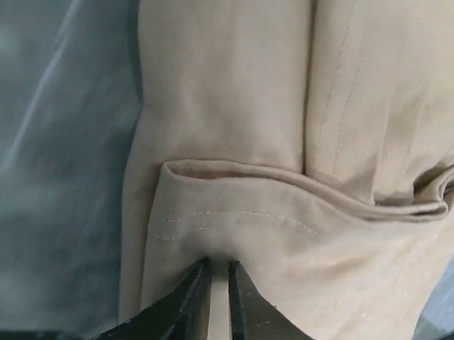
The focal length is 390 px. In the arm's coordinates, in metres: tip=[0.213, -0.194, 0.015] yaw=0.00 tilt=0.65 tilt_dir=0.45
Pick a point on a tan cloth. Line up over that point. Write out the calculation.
Tan cloth: pixel (313, 137)
Spot straight below the gripper: (218, 269)
Offset right in the image ≈ 0.044 m
Offset up in the image ≈ 0.043 m
Image right, in the arm's axes = (cos(yaw), sin(yaw)) = (cos(0.00), sin(0.00)) = (1.000, 0.000)
Image up, in the arm's axes = (-sin(yaw), cos(yaw)) = (0.000, 1.000)
Move = offset right * image right + offset up * image up = 0.044 * (1.000, 0.000) + 0.043 * (0.000, 1.000) = (0.044, 0.043) m
Target = tip + move = (0.213, -0.194) + (0.044, 0.043) = (0.257, -0.151) m
Distance to move = sqrt(0.044^2 + 0.043^2) = 0.062 m
Lined up before the move (within 0.02 m)? 0.062 >= 0.02, so no
